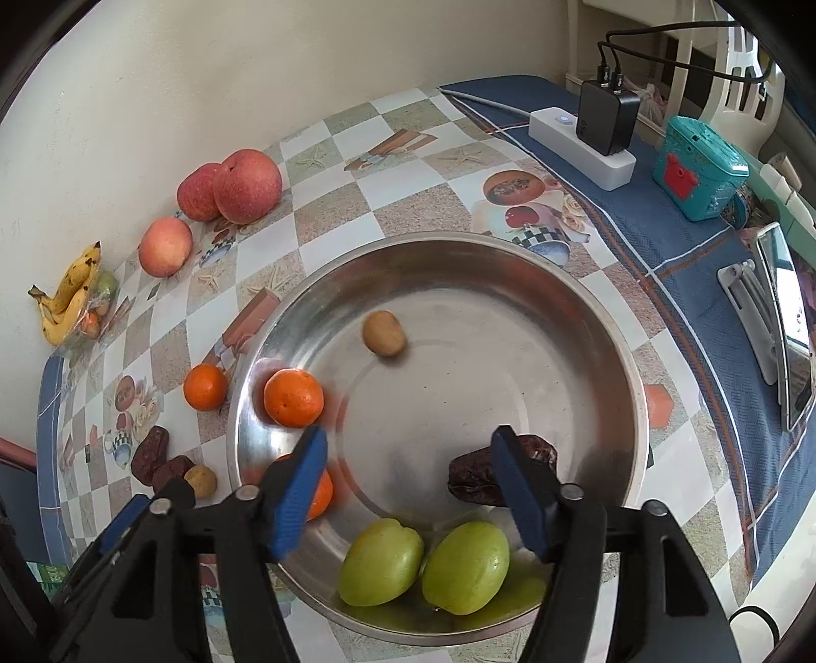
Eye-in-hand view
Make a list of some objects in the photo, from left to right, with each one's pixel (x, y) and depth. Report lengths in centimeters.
1. red peach: [166, 246]; 24.9 cm
2. red peach: [195, 195]; 26.3 cm
3. red peach: [247, 185]; 23.5 cm
4. green fruit: [383, 562]; 12.0 cm
5. round brown fruit: [383, 334]; 18.0 cm
6. large metal bowl: [419, 346]; 19.2 cm
7. green fruit: [469, 566]; 11.2 cm
8. dried red date: [472, 478]; 13.9 cm
9. white power strip: [554, 128]; 21.8 cm

